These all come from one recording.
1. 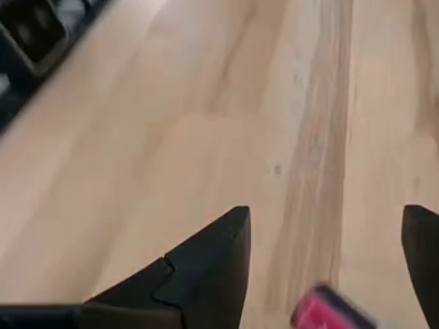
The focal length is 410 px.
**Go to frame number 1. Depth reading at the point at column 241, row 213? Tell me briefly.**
The depth is 9.9 centimeters.

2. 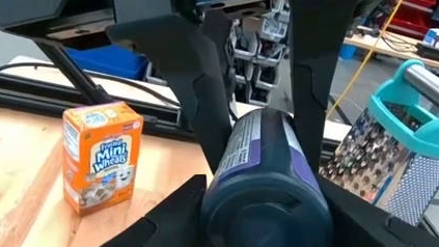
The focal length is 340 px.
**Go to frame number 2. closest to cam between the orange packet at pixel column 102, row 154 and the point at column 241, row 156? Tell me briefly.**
The point at column 241, row 156 is closest.

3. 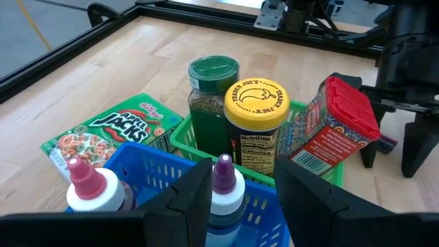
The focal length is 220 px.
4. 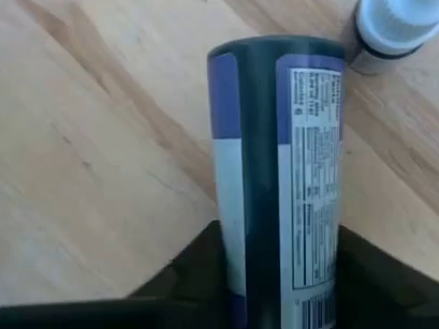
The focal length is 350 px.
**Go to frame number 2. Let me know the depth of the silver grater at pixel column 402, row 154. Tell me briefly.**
Close to 36.8 centimeters.

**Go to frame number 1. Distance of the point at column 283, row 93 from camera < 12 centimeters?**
no

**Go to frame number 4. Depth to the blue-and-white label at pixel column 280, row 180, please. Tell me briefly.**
7.0 centimeters.

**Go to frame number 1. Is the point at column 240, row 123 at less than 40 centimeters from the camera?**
yes

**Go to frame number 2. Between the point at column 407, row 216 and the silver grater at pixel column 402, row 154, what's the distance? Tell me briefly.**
The distance is about 8.6 centimeters.

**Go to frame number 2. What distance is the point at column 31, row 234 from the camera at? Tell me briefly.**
I'd say 35.0 centimeters.

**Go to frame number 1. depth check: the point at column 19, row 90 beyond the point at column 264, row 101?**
yes

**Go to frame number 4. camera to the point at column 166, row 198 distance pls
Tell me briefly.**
10.1 centimeters or so.

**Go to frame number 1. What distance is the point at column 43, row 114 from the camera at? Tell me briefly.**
Depth: 24.8 centimeters.

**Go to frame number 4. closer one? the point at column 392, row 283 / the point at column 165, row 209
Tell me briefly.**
The point at column 392, row 283.

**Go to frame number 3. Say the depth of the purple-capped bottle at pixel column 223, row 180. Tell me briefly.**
11.7 centimeters, roughly.

